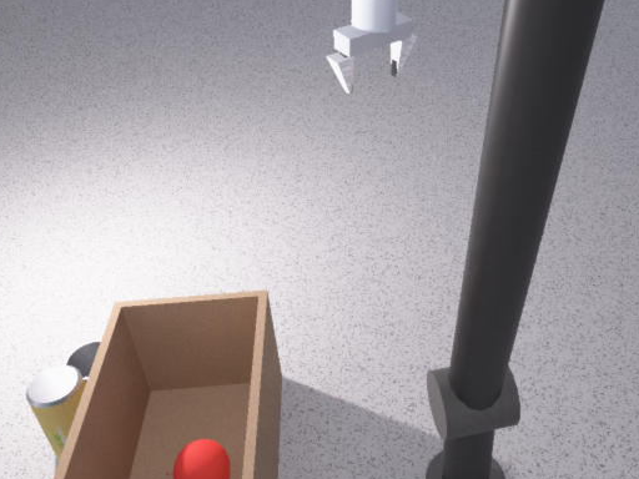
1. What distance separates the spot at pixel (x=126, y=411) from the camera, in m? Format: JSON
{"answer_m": 0.879}
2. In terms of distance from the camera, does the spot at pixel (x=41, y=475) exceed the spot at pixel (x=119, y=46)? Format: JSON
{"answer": false}
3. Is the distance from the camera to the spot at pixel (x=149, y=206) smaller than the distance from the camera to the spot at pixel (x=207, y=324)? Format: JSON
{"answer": false}
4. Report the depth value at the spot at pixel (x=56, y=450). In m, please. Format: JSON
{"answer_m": 0.887}
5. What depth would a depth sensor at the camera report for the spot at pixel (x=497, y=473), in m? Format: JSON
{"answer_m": 0.791}
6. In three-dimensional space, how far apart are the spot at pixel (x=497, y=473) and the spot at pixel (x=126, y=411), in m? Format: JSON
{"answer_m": 0.471}
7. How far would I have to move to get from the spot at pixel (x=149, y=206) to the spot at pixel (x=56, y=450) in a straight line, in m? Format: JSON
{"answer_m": 0.593}
